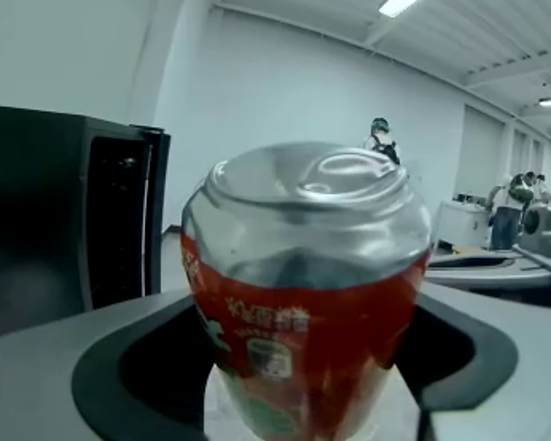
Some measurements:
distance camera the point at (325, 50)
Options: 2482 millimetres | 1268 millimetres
2482 millimetres
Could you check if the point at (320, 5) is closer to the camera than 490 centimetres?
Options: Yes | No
Yes
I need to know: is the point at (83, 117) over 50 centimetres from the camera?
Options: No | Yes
No
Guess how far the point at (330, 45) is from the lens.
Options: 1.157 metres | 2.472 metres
2.472 metres
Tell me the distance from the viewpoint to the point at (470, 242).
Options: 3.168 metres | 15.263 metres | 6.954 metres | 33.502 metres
3.168 metres
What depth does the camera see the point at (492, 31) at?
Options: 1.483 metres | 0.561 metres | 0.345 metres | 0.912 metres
1.483 metres
